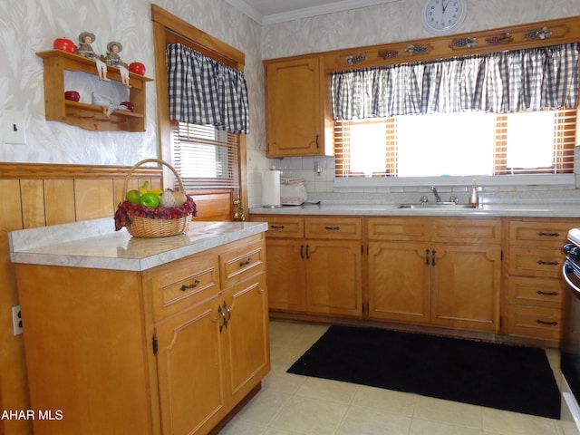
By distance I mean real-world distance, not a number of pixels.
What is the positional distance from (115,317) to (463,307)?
7.66ft

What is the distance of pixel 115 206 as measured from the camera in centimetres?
213

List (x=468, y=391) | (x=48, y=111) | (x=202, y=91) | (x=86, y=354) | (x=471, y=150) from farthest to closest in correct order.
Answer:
(x=471, y=150)
(x=202, y=91)
(x=468, y=391)
(x=48, y=111)
(x=86, y=354)

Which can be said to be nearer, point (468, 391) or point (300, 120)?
point (468, 391)

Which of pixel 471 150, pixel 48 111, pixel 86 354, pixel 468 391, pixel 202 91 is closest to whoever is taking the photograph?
pixel 86 354

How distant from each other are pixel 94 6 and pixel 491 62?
105 inches

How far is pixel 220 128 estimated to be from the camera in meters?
3.03

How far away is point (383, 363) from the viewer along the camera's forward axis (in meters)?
2.62

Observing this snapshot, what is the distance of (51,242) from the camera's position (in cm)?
177

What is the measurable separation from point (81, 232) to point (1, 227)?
346 mm

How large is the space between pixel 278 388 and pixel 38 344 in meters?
1.26

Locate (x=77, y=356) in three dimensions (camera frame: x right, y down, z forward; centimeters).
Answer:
(-76, 50, 154)

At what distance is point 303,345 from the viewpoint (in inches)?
116

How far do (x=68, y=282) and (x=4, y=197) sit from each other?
44 cm

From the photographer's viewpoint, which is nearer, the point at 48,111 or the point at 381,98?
the point at 48,111

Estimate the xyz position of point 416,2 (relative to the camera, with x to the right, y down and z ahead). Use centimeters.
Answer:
(98, -166, 330)

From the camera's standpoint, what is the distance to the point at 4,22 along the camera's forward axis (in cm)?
165

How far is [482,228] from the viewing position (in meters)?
2.84

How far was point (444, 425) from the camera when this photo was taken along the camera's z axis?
2.00 m

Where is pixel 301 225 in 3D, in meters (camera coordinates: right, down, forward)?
(0.09, 0.06, 3.30)

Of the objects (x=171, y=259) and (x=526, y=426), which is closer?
(x=171, y=259)

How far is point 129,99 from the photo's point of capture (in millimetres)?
2238

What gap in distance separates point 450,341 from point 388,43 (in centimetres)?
231
